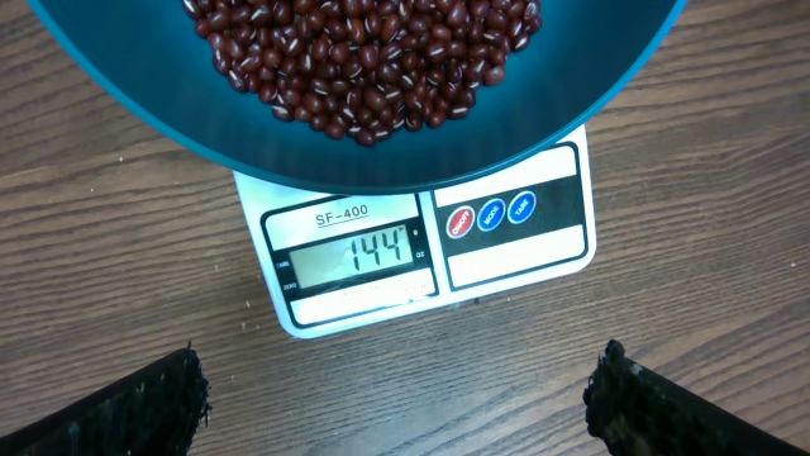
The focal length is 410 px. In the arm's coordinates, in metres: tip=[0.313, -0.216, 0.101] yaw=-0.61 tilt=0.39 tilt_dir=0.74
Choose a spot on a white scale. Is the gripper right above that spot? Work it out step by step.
White scale: at (372, 259)
Going straight down, the gripper lands at: (386, 286)
Offset right in the image: about -0.006 m
Offset up in the image: about 0.014 m
Image right, in the arm's axes = (cos(yaw), sin(yaw)) = (cos(-0.61), sin(-0.61)) = (0.820, -0.573)
Image up, in the arm's axes = (-sin(yaw), cos(yaw)) = (0.573, 0.820)
Move = offset right * image right + offset up * image up = -0.006 * (0.820, -0.573) + 0.014 * (0.573, 0.820) = (0.003, 0.015) m
New position = tip + move = (0.313, -0.216) + (0.003, 0.015) = (0.316, -0.201) m
Distance to move = sqrt(0.003^2 + 0.015^2) = 0.015 m
Lined up (within 0.02 m)? 0.015 < 0.02, so yes
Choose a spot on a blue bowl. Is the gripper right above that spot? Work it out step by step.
Blue bowl: at (130, 39)
Going straight down, the gripper lands at: (386, 286)
Offset right in the image: about -0.072 m
Offset up in the image: about 0.082 m
Image right, in the arm's axes = (cos(yaw), sin(yaw)) = (cos(-0.61), sin(-0.61)) = (0.820, -0.573)
Image up, in the arm's axes = (-sin(yaw), cos(yaw)) = (0.573, 0.820)
Move = offset right * image right + offset up * image up = -0.072 * (0.820, -0.573) + 0.082 * (0.573, 0.820) = (-0.012, 0.108) m
New position = tip + move = (0.313, -0.216) + (-0.012, 0.108) = (0.301, -0.108) m
Distance to move = sqrt((-0.012)^2 + 0.108^2) = 0.109 m
Lined up (within 0.02 m)? 0.109 >= 0.02, so no
